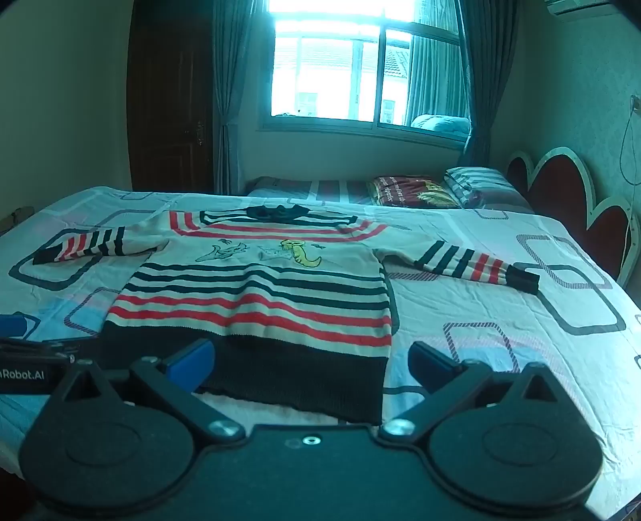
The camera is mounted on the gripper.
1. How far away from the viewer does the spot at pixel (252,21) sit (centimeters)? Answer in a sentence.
In camera coordinates, the spot at pixel (252,21) has a depth of 152.3 centimeters.
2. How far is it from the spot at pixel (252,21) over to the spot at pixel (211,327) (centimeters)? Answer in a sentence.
The distance separating the spot at pixel (252,21) and the spot at pixel (211,327) is roughly 221.8 centimeters.
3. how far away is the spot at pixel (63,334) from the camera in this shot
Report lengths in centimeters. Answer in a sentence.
The spot at pixel (63,334) appears at a camera distance of 31.4 centimeters.
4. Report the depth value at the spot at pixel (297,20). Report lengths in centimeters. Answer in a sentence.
Relative to the camera, the spot at pixel (297,20) sits at a depth of 160.7 centimeters.
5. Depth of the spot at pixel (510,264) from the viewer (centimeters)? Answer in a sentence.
The spot at pixel (510,264) has a depth from the camera of 52.3 centimeters.
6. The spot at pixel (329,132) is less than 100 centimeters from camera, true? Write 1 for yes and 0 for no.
0
